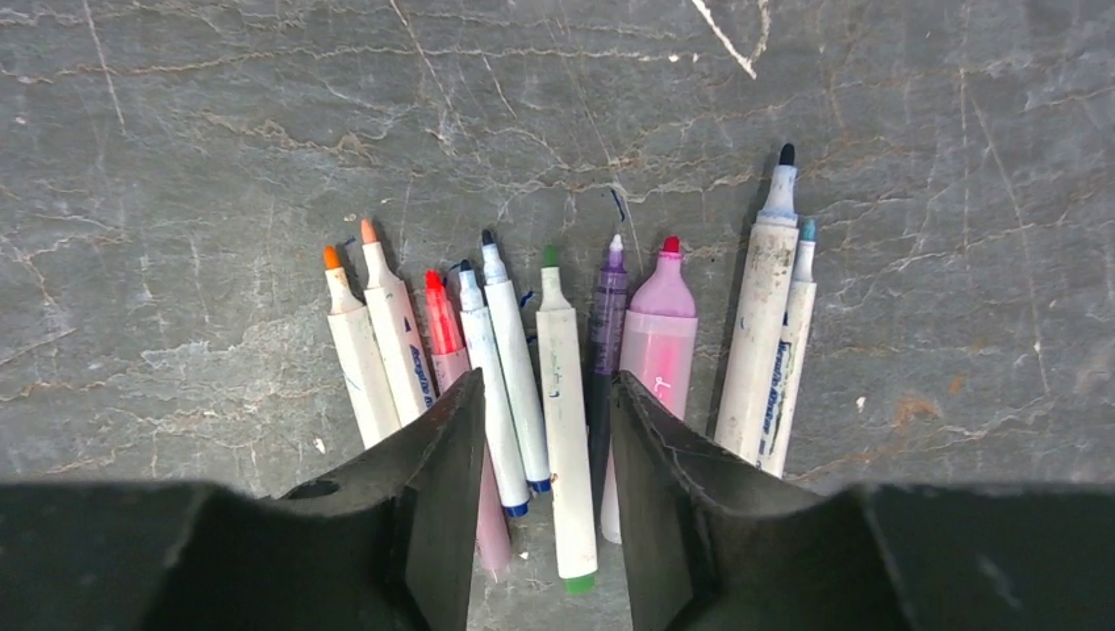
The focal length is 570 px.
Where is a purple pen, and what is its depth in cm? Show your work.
Position in the image: (609, 305)
Opposite edges: (590, 468), (618, 235)
Size in pixels = √((618 - 590)² + (468 - 235)²) = 235 px
True size ≈ 7.8 cm
Distance = focal length × true size / size in pixels = 570 × 7.8 / 235 = 18.9 cm
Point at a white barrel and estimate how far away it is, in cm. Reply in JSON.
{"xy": [350, 325], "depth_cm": 17.1}
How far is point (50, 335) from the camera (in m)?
0.172
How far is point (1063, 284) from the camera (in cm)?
20.9
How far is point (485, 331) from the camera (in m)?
0.178
